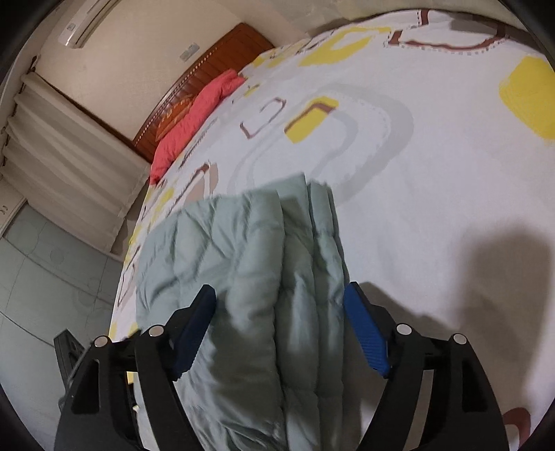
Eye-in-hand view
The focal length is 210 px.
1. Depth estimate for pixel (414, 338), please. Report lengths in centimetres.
6.3 centimetres
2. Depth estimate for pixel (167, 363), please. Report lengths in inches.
2.3 inches
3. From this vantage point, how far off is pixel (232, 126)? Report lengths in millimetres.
517 millimetres
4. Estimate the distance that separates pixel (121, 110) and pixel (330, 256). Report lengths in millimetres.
2021 millimetres
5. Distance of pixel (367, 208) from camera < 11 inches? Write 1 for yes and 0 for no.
1
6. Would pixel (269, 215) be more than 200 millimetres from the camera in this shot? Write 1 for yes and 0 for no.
0
